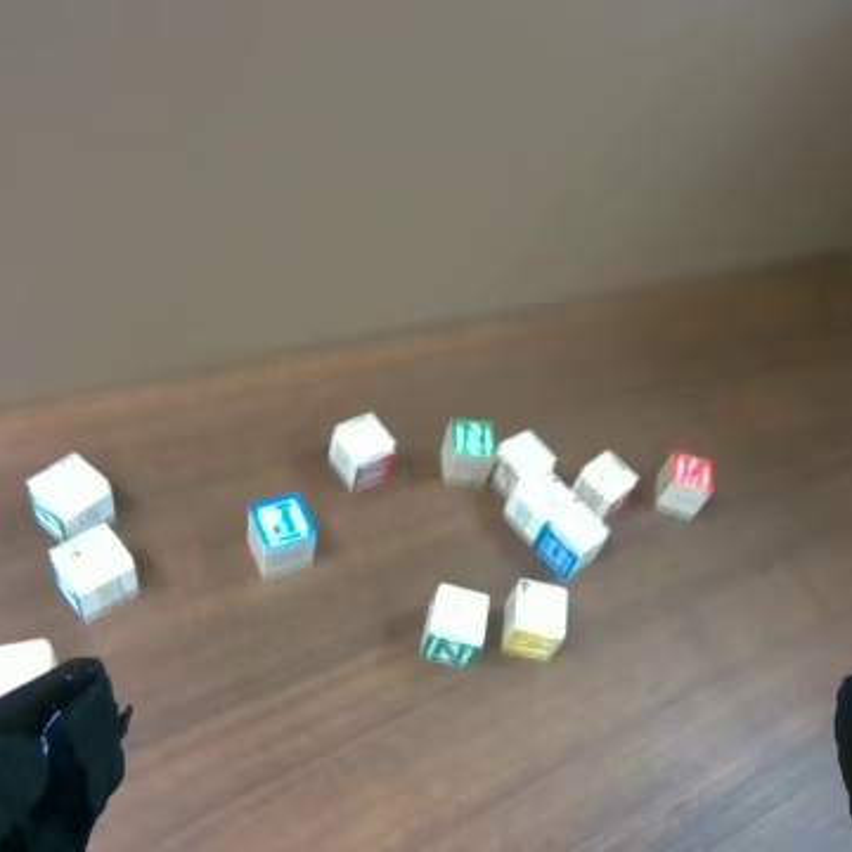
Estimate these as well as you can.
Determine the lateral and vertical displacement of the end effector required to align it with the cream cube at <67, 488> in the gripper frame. 0.227 metres left / 0.137 metres down.
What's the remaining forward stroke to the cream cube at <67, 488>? 0.281 metres.
